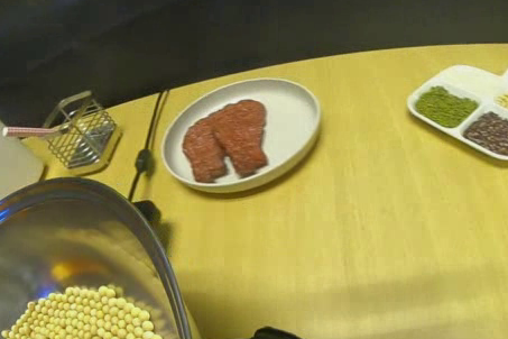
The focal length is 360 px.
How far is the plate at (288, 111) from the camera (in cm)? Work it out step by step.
Physical span ~ 21.0 cm
Opposite edges: (164, 164), (320, 108)
Apparent span = sqrt((320 - 164)**2 + (164 - 108)**2) = 166 px
Distance from the camera = focal length * physical span / apparent span = 360 * 21.0 / 166 = 45.5 cm
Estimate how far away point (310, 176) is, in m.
0.380
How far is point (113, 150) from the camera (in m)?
0.529
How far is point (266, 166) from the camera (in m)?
0.399
